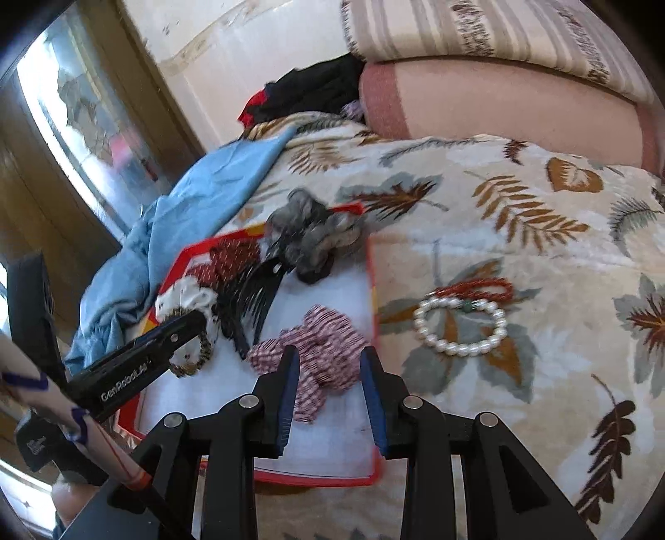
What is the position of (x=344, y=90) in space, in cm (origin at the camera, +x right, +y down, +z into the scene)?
(4.2, -51.0, 51.6)

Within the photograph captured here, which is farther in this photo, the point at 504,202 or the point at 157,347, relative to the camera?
the point at 504,202

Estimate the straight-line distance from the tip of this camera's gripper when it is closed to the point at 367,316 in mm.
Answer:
88

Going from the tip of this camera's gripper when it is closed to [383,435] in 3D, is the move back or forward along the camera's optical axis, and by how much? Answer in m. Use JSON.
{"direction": "back", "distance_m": 0.060}

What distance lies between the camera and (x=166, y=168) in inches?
34.29

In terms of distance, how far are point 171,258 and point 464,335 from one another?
412 millimetres

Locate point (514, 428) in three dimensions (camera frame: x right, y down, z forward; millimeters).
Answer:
(127, 97, 120)

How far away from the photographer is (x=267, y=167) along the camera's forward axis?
1.560 feet

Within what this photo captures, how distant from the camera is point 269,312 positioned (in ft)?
0.788

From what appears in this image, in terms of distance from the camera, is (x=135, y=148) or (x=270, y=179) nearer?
(x=270, y=179)

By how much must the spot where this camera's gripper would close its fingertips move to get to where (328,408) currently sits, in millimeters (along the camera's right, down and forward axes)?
(-1, 51, 40)

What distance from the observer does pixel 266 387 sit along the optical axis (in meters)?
0.090

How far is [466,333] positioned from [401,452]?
0.145 m

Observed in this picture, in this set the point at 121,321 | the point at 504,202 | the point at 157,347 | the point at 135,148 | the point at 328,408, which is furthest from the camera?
the point at 135,148

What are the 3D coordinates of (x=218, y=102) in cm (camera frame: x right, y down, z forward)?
(-49.1, -82.6, 84.3)

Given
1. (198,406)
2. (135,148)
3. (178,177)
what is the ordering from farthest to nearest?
(178,177), (135,148), (198,406)

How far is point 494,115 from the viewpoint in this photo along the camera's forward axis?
34.2 centimetres

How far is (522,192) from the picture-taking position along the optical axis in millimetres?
247

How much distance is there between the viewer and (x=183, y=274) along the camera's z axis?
1.067 ft

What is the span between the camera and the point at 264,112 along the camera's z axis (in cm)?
64.5

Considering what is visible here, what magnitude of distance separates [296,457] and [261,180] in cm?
46.9

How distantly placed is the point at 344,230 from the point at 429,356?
12.6 cm

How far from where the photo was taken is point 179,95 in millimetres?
773

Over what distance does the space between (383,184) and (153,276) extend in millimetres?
372

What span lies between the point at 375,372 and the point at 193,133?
4.254ft

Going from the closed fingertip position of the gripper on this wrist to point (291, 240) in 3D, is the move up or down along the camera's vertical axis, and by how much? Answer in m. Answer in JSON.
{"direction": "up", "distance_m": 0.078}

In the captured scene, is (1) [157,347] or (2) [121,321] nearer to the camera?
(1) [157,347]
